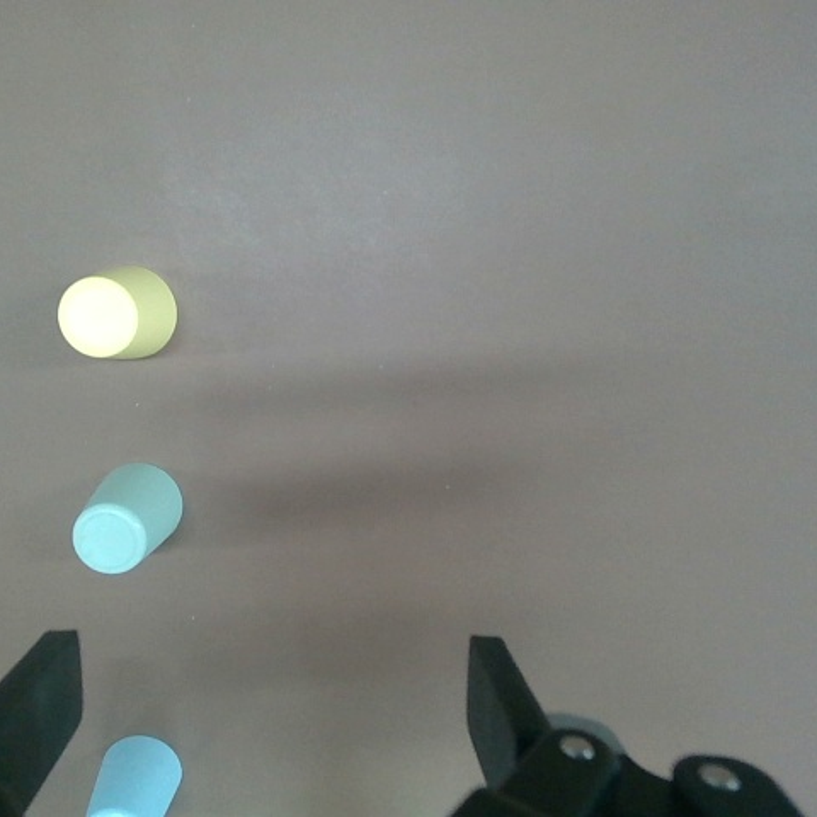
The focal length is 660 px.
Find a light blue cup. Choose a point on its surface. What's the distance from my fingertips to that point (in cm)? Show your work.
Where the fingertips would meet: pixel (280, 651), depth: about 16.4 cm
Light blue cup: pixel (135, 778), depth: about 56.0 cm
Forward = object depth - fingertip depth = 56.0 - 16.4 = 39.6 cm
Right of the fingertips: about -15.1 cm
Down from the fingertips: about 25.5 cm
Total distance = sqrt(forward^2 + right^2 + down^2) = sqrt(39.6^2 + (-15.1)^2 + 25.5^2) = 49.5 cm
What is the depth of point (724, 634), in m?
0.587
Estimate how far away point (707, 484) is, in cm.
56.2
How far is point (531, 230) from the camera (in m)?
0.524
